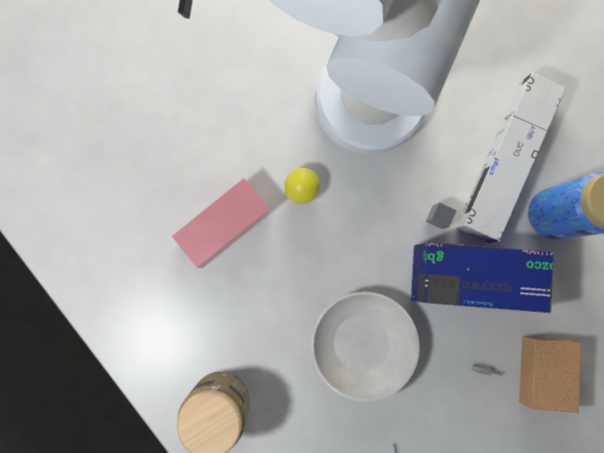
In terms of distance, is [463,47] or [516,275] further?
[463,47]

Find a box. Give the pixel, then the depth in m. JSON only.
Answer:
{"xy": [510, 158], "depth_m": 0.669}

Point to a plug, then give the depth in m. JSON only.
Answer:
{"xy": [484, 369], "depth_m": 0.671}

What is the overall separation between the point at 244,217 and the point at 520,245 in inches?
13.13

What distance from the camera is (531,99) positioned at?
676mm

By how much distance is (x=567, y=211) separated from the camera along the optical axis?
0.601 m

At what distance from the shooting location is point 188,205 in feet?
2.247

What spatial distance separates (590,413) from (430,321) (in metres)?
0.213

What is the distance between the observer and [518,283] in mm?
624

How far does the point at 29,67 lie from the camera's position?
0.693 m

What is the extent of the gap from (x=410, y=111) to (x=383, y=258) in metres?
0.220

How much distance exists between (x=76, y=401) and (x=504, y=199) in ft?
2.880

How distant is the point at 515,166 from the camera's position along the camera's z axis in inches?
26.31

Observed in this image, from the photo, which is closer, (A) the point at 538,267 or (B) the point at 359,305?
(A) the point at 538,267

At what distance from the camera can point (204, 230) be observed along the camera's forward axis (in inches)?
24.99

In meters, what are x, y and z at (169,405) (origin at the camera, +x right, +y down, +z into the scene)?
(-0.157, 0.212, 0.664)

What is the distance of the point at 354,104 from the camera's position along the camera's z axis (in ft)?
2.052

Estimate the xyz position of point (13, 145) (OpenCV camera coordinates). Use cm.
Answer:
(-35.5, -10.0, 68.3)
